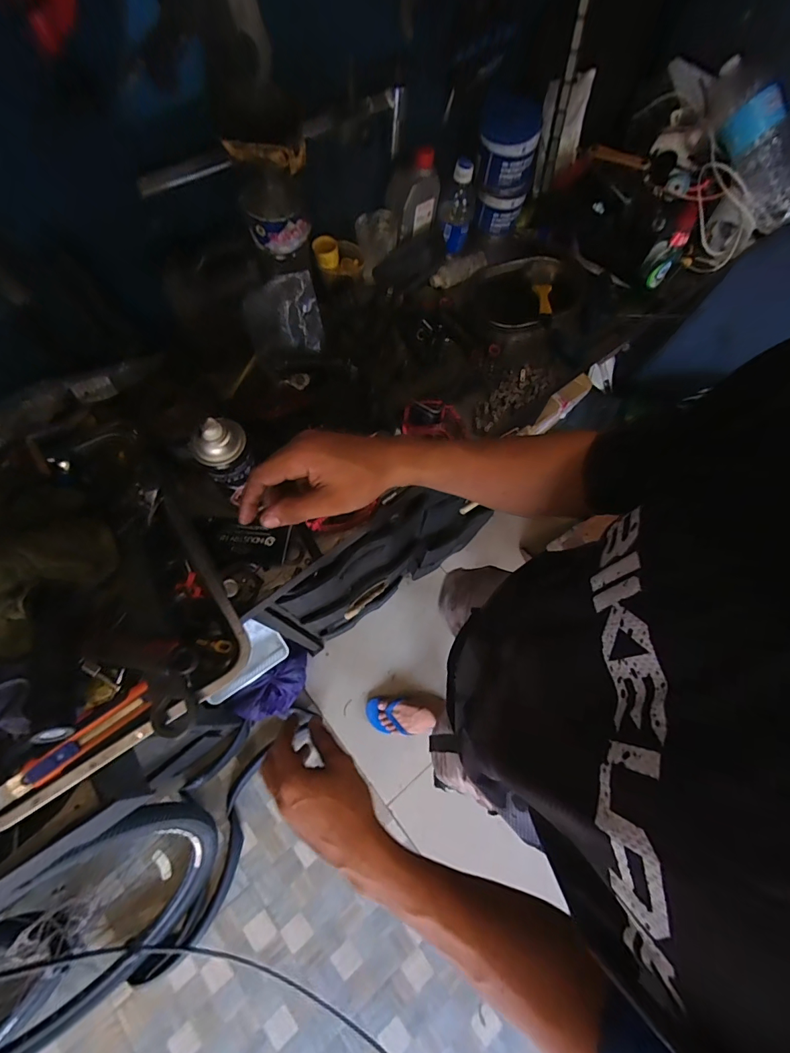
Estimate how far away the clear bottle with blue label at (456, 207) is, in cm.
73.7
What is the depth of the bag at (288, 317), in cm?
63.8
